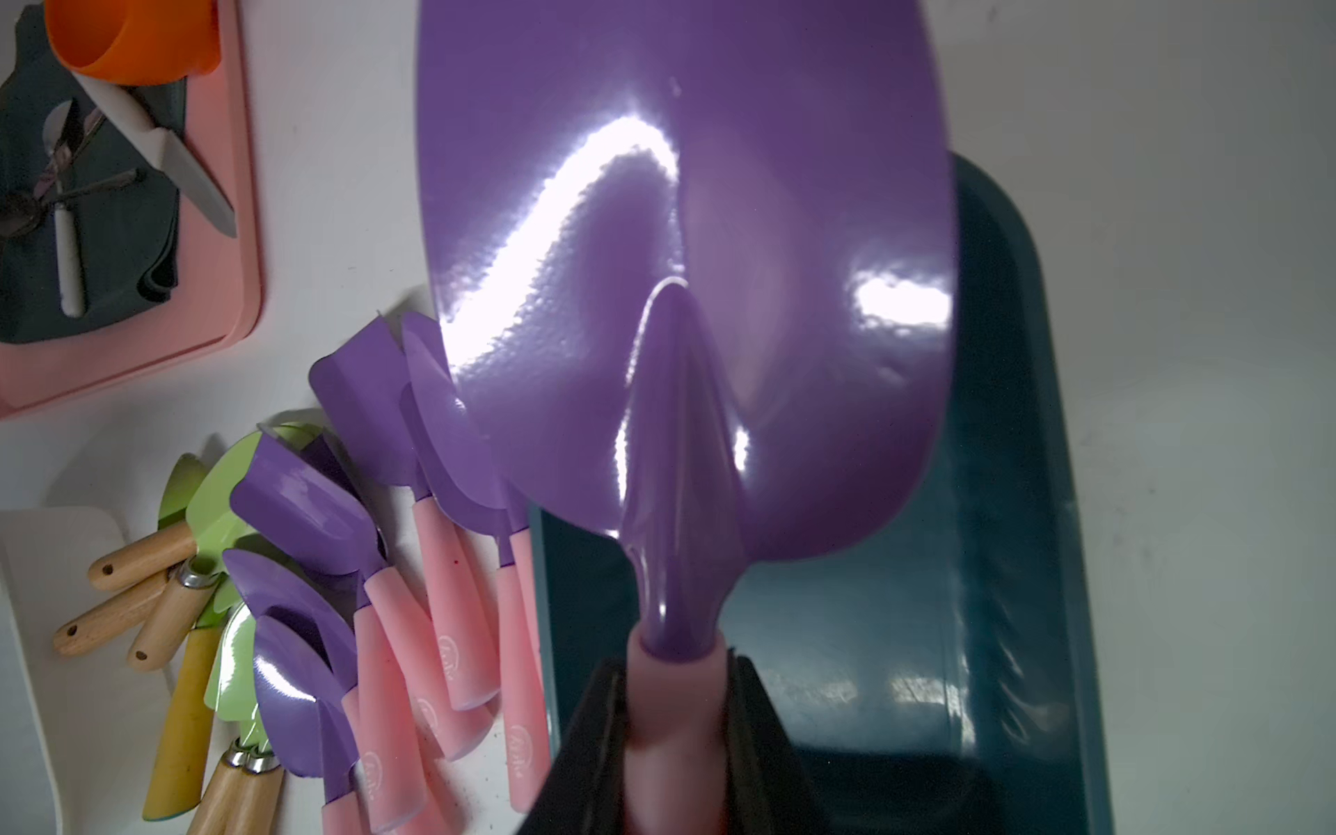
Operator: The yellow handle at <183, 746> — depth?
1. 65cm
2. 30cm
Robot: 2.
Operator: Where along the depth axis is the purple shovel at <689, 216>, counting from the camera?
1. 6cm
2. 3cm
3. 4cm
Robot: 1.
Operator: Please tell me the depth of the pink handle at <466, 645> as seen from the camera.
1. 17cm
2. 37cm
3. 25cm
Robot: 3.
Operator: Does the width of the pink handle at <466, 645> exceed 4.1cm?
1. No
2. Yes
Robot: 1.
